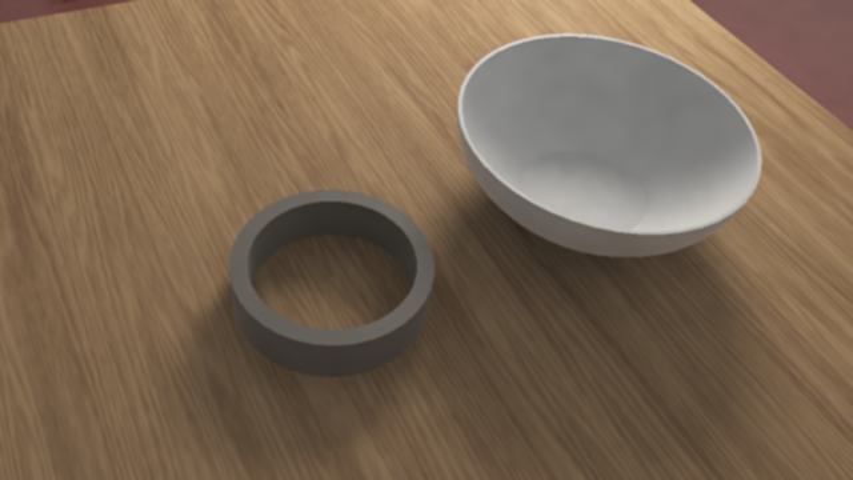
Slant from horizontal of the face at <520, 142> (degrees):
32
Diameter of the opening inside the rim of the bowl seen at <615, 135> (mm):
149
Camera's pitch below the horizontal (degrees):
47
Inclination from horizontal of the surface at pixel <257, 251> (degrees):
89
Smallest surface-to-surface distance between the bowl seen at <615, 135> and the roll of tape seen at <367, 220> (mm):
36
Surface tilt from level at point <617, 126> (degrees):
36
